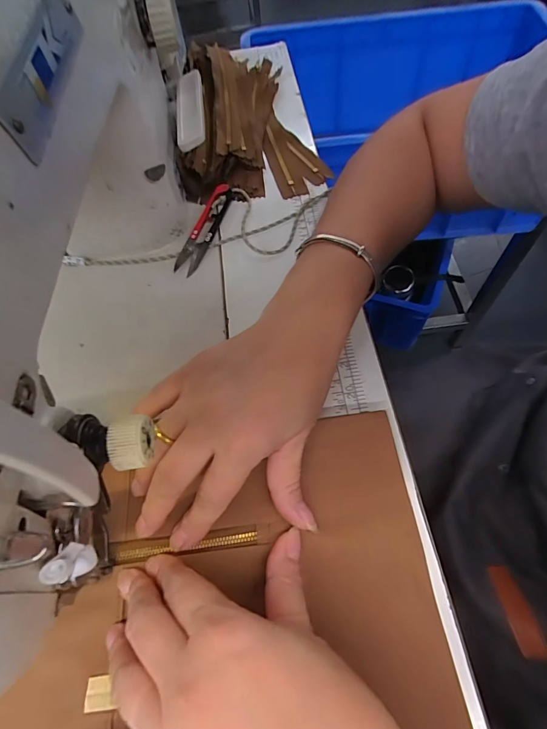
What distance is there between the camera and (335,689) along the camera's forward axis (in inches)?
6.09

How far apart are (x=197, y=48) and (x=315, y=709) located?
588mm

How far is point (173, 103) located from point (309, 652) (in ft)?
1.484

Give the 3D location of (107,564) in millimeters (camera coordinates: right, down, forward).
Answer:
(-100, 121, 234)

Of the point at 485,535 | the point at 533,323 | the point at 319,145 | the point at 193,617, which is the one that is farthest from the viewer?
the point at 533,323

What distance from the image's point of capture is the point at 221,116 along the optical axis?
0.413 meters

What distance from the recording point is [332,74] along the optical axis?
699 millimetres

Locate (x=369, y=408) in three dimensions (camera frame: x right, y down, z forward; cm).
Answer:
(6.8, 3.1, 27.5)

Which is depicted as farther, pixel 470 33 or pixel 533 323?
pixel 533 323

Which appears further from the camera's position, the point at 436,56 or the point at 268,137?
the point at 436,56

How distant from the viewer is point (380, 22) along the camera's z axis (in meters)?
0.651

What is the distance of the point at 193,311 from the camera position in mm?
327

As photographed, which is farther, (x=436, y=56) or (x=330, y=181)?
(x=436, y=56)

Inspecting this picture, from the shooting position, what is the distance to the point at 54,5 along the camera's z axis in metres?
0.172

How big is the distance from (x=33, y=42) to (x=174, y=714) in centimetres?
27.0

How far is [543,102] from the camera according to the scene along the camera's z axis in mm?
226

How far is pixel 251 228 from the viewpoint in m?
0.360

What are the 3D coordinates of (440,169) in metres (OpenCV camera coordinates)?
(0.126, -0.147, 0.291)

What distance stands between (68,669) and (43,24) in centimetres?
31.2

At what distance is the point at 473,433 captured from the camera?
0.397 m

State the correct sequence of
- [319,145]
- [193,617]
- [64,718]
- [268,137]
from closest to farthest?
[193,617] < [64,718] < [268,137] < [319,145]

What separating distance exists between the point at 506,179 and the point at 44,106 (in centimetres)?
26.9

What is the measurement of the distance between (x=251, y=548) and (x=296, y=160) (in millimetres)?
365
